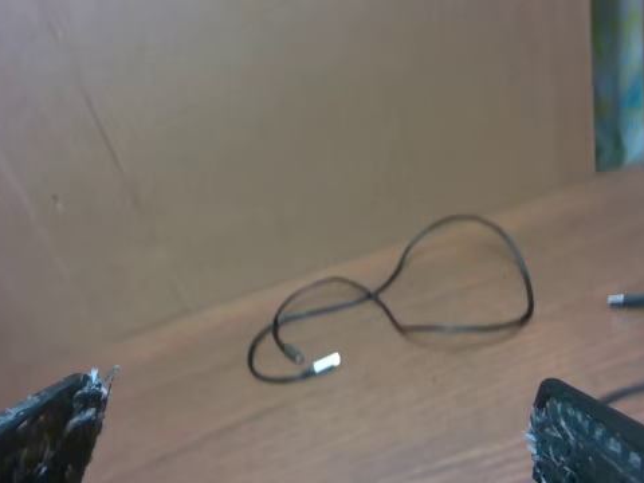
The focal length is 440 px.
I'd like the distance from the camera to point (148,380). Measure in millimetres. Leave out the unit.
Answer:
542
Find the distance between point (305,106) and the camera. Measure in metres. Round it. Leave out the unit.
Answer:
0.58
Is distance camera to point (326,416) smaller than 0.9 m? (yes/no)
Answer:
yes
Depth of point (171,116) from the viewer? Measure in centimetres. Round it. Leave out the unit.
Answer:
57
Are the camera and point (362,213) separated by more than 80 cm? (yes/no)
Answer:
no
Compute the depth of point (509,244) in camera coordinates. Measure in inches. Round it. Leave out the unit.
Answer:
22
